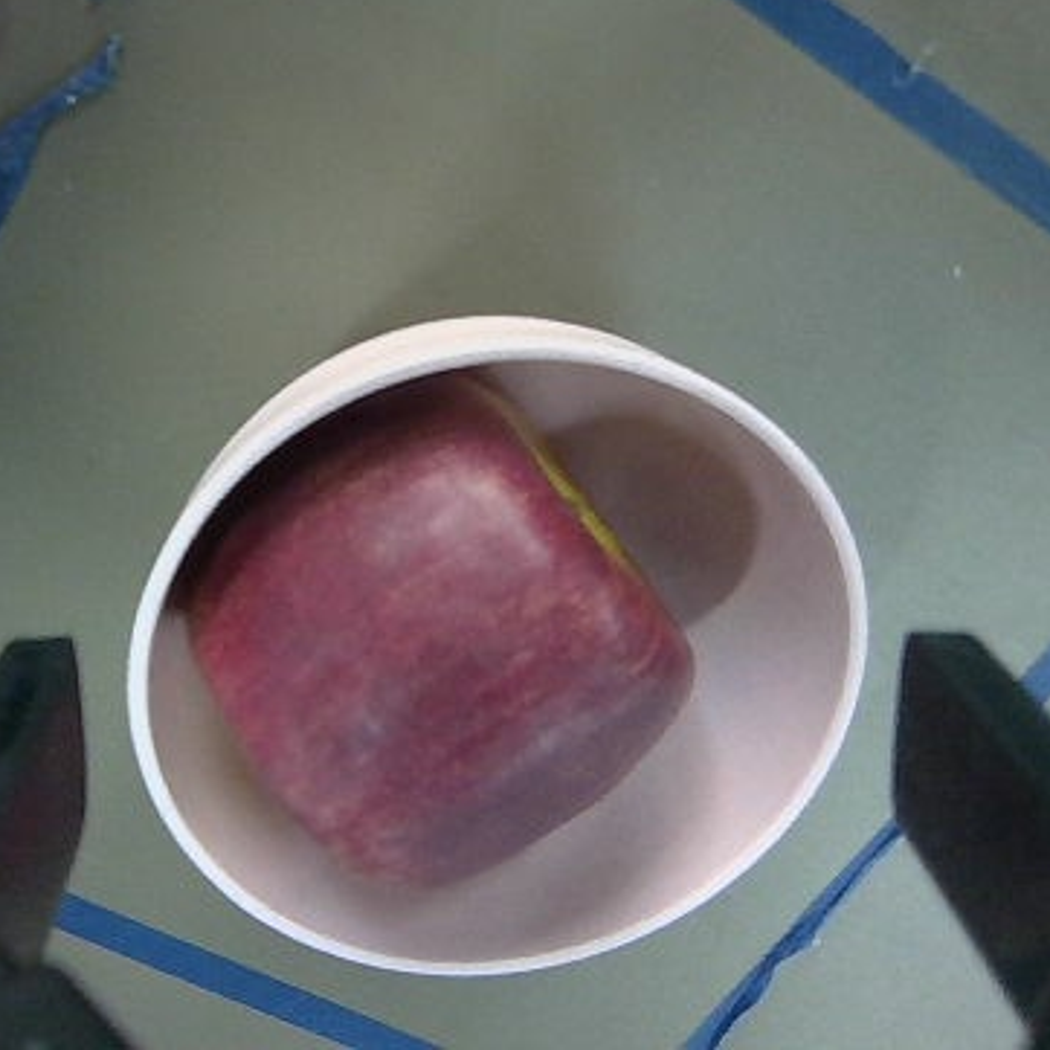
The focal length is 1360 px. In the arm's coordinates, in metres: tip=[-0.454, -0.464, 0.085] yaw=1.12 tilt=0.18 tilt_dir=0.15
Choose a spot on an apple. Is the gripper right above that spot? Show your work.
Apple: at (436, 651)
Spot straight below the gripper: (432, 484)
Offset right in the image ≈ -0.001 m
Offset up in the image ≈ -0.023 m
Image right, in the arm's axes = (cos(yaw), sin(yaw)) = (cos(1.12), sin(1.12)) = (0.436, 0.900)
Image up, in the arm's axes = (-sin(yaw), cos(yaw)) = (-0.900, 0.436)
Move = offset right × image right + offset up × image up = -0.001 × (0.436, 0.900) + (-0.023) × (-0.900, 0.436) = (0.020, -0.011) m
New position = tip + move = (-0.454, -0.464) + (0.020, -0.011) = (-0.434, -0.475) m
Distance to move = √(0.020² + (-0.011)²) = 0.023 m
Lined up (within 0.02 m)? 0.023 ≥ 0.02, so no
